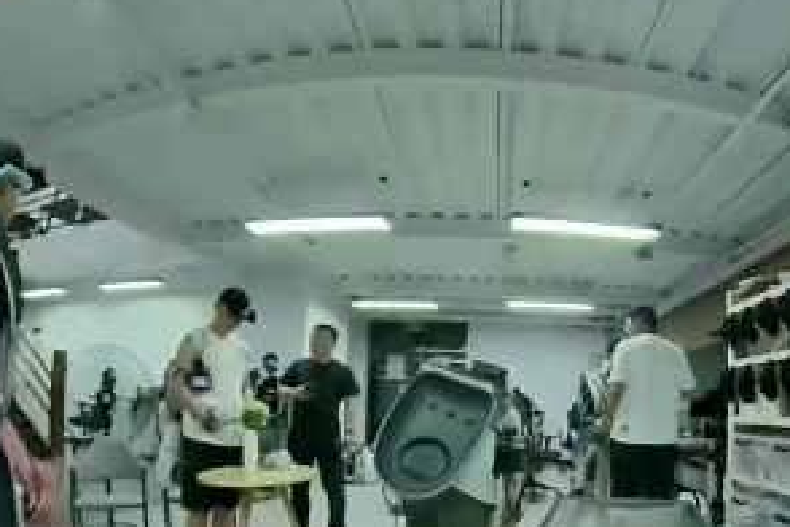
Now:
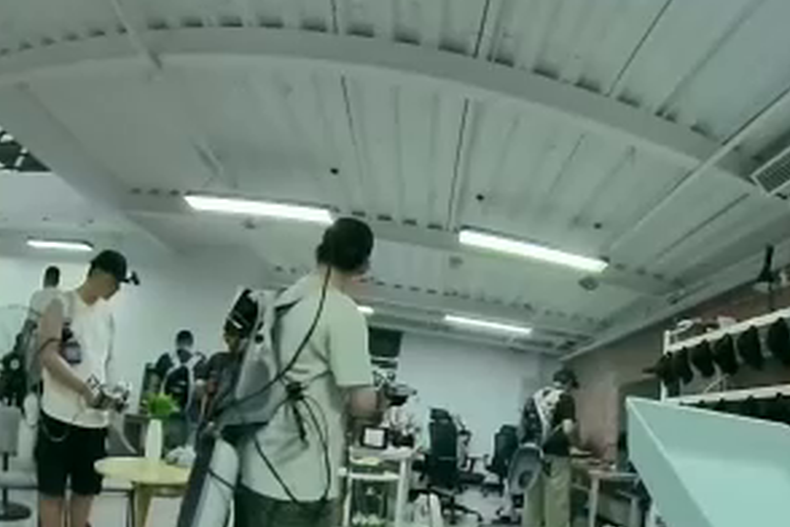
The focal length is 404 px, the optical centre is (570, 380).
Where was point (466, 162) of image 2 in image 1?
[507, 152]
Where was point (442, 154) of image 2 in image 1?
[482, 147]
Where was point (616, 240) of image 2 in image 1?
[667, 206]
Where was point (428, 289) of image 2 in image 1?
[487, 277]
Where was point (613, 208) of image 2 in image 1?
[660, 175]
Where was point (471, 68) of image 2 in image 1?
[497, 61]
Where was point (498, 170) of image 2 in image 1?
[539, 155]
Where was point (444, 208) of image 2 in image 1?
[493, 198]
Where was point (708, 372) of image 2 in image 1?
[773, 330]
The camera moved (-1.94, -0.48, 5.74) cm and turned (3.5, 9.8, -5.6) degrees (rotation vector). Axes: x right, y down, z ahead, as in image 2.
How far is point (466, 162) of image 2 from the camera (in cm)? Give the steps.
Match in image 1: (507, 152)
Lens distortion: too large to triangulate
Depth by eye: about 281.7 cm
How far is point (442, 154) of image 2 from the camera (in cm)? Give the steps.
Match in image 1: (482, 147)
Lens distortion: too large to triangulate
Depth by eye: about 270.0 cm
